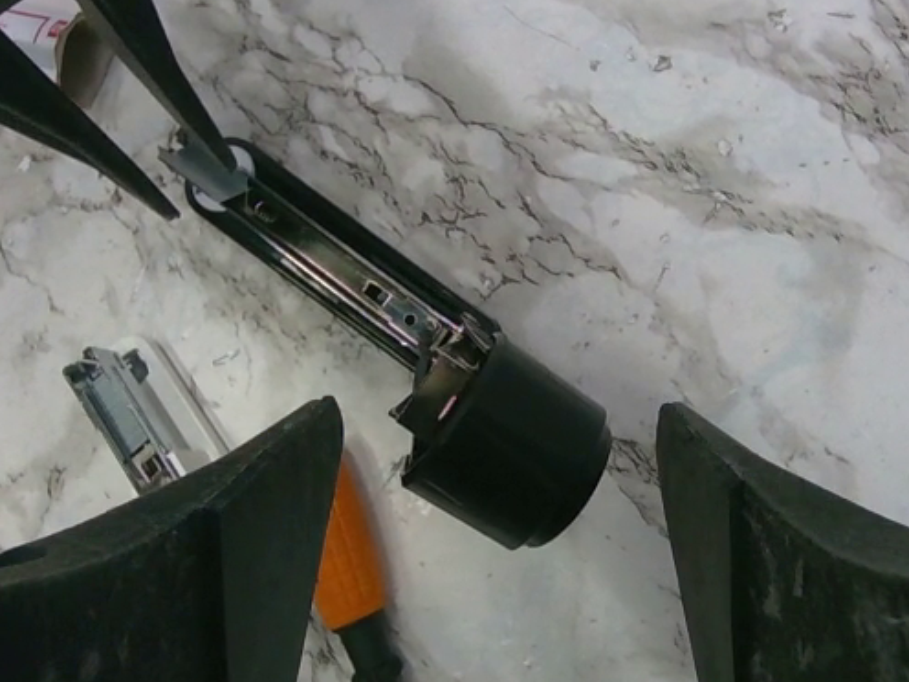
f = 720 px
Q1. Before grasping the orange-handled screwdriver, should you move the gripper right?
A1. No.

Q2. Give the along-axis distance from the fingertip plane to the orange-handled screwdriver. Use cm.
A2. 0.6 cm forward.

